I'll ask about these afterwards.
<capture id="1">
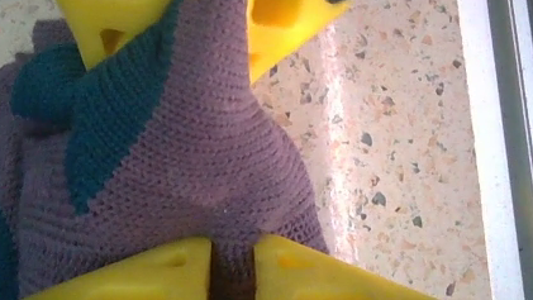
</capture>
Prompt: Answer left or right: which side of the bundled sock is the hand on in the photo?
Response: Right

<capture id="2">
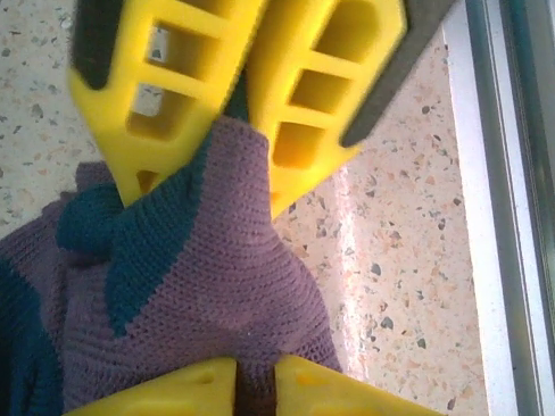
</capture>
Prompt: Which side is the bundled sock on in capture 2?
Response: Left

